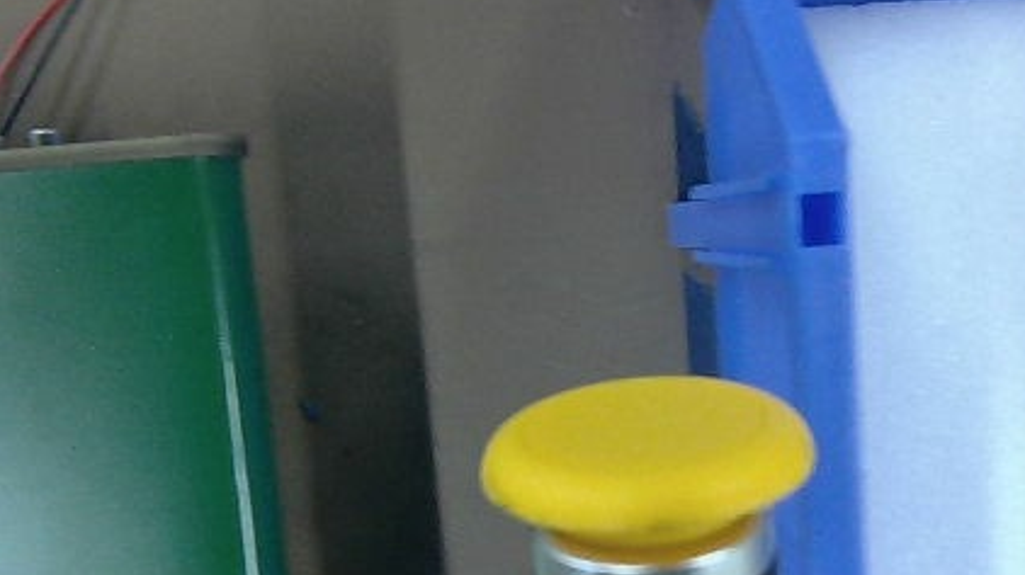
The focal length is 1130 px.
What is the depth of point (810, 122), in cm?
22.0
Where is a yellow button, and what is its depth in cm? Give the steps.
Pixel: (637, 469)
Endpoints: (482, 469), (810, 469)
Apparent size = 810 - 482 = 328 px
Physical size ~ 4.1 cm
Depth = focal length * physical size / apparent size = 1130 * 4.1 / 328 = 14.1 cm
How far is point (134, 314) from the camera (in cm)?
27.6
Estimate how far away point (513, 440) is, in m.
0.145
